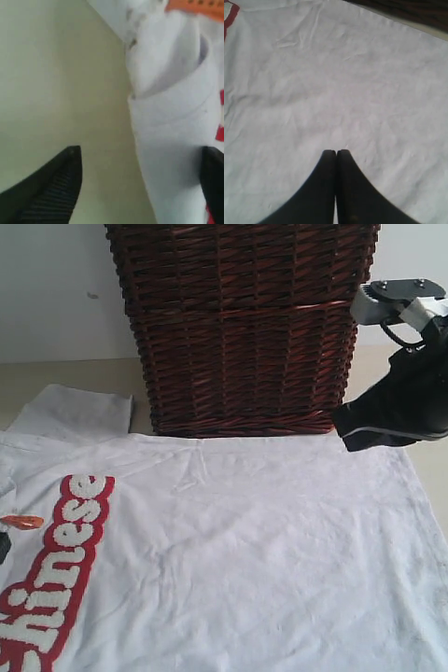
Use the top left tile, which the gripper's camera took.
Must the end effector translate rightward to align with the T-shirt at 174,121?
yes
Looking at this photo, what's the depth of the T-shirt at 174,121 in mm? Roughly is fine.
116
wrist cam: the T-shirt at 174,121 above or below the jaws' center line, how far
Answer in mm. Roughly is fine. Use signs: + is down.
-22
